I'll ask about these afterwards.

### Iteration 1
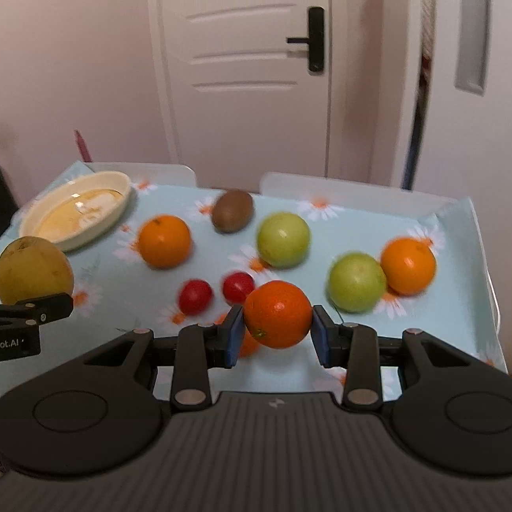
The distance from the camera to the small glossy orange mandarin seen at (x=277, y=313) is 12.5 centimetres.

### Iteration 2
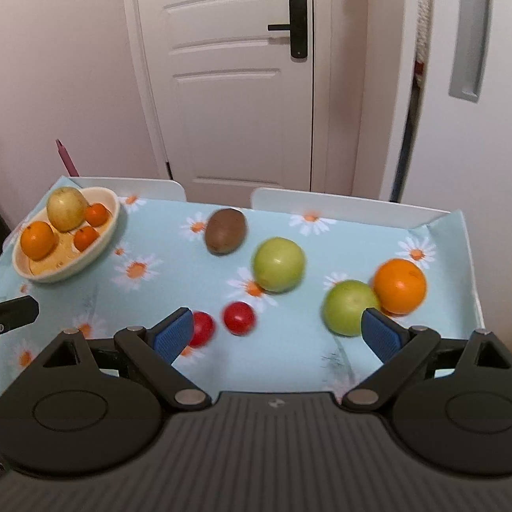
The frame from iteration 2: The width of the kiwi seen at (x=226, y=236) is 5.1 centimetres.
